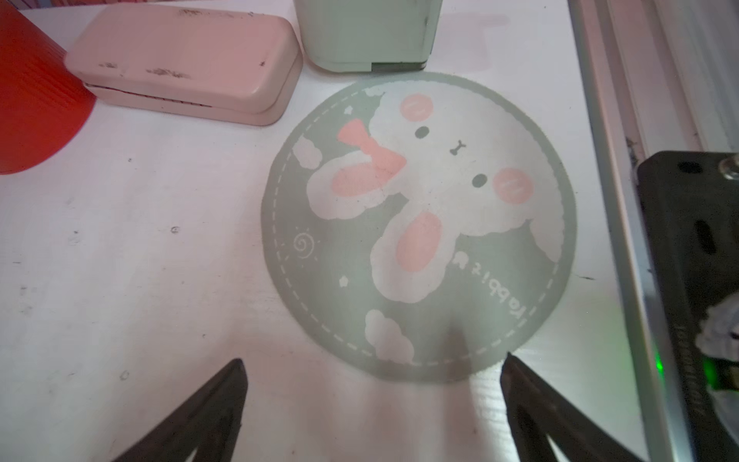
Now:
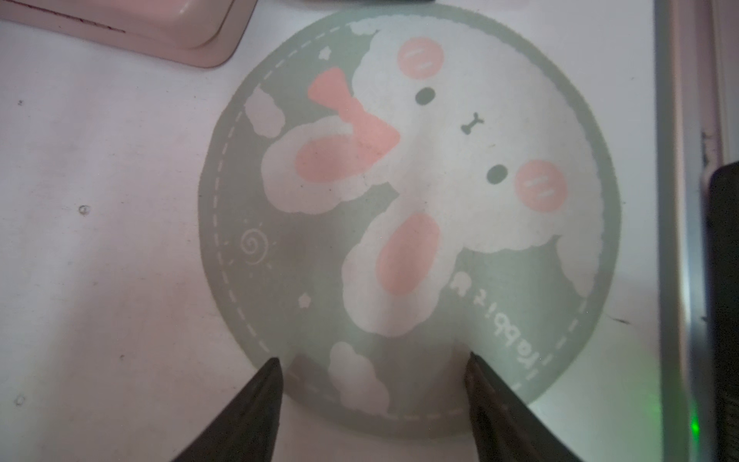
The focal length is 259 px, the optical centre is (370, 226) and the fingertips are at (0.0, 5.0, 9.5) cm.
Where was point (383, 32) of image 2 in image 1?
[389, 93]
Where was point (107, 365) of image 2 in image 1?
[192, 343]
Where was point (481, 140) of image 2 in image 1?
[465, 158]
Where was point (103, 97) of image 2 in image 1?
[190, 151]
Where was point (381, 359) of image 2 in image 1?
[405, 320]
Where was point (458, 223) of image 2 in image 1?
[454, 217]
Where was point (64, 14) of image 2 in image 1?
[169, 99]
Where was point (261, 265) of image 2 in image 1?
[310, 258]
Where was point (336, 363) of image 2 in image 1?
[370, 325]
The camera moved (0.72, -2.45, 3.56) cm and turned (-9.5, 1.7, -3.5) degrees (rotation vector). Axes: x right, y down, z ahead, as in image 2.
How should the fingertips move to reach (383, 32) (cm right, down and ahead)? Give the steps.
In image 1: (389, 93)
Lens distortion: small, but non-square pixels can throw off triangulation
Depth: about 12.3 cm
Right of the camera: about 0.6 cm
Down from the camera: about -8.7 cm
From the fingertips = (right, down, depth) - fingertips = (0.6, -8.7, 12.3) - (0.0, 5.0, 9.5) = (0.6, -13.7, 2.8) cm
Is that point where the fingertips would close? no
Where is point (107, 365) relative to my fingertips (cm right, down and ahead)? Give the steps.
In image 1: (192, 343)
Lens distortion: small
Corrected for the turn = (192, 343) rotated by (9.5, -1.7, 3.5) degrees = (185, 286)
Parallax in y = 286 - 365 = -79 px
Pixels from centre = 286 - 226 = 60 px
Depth = (focal length * move down - pixels from centre * move ahead) / parallax = (259 * (-2.45) - 60 * 3.56) / (-79) = (-634.55 - 213.6) / (-79) = -848.15 / (-79) = 10.7 cm
Right of the camera: about -10.9 cm
Down from the camera: about 5.4 cm
From the fingertips = (right, down, depth) - fingertips = (-10.9, 5.4, 10.7) - (0.0, 5.0, 9.5) = (-10.9, 0.4, 1.2) cm
Is that point where the fingertips would close? no
